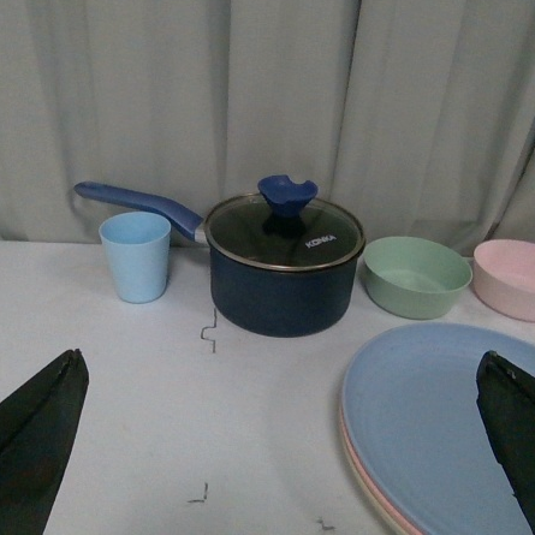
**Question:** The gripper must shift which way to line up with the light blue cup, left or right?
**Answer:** From what I can see, left.

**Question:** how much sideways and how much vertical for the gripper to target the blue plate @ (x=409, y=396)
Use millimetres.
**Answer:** It needs 149 mm to the right and 247 mm down.

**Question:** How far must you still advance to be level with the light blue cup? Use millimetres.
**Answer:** 357 mm more.

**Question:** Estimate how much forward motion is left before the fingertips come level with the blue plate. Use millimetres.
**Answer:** Around 221 mm to go.

